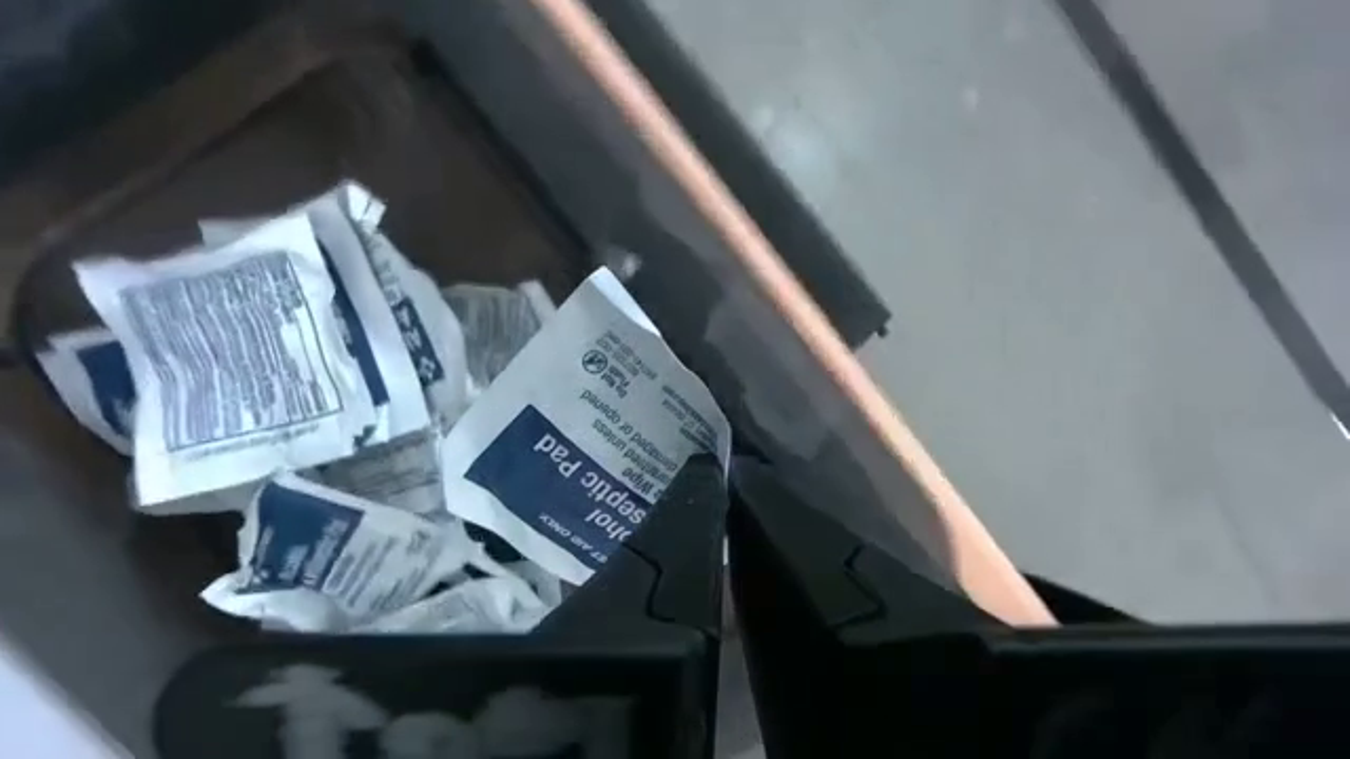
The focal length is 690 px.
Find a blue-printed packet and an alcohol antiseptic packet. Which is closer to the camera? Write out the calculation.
Blue-printed packet: pixel (579, 471), depth ~ 16.7 cm
Alcohol antiseptic packet: pixel (256, 410), depth ~ 13.4 cm
Compare the depths: 13.4 < 16.7
Closer: alcohol antiseptic packet
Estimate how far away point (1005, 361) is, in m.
0.984
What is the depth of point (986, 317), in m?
0.978
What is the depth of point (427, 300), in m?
0.146
